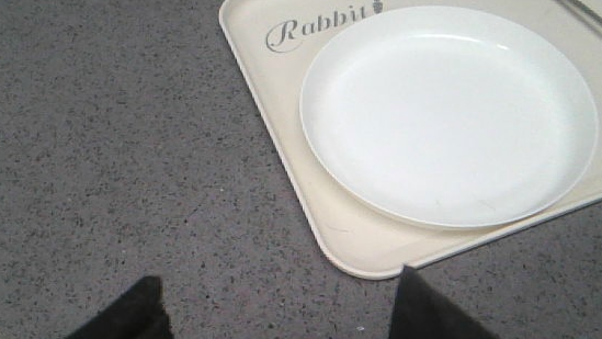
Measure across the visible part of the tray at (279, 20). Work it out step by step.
Actual size ~ 25.3 cm
Edges: (276, 147), (596, 29)
Size in the image = sqrt((596 - 276)**2 + (147 - 29)**2) = 341 px
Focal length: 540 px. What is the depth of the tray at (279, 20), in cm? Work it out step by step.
Depth = focal length * actual size / size in the image = 540 * 25.3 / 341 = 40.1 cm
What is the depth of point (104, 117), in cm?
38.0
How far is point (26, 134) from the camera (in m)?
0.38
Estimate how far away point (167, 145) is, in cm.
36.4
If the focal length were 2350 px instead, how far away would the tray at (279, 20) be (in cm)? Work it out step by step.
Depth = focal length * actual size / size in the image = 2350 * 25.3 / 341 = 174.4 cm
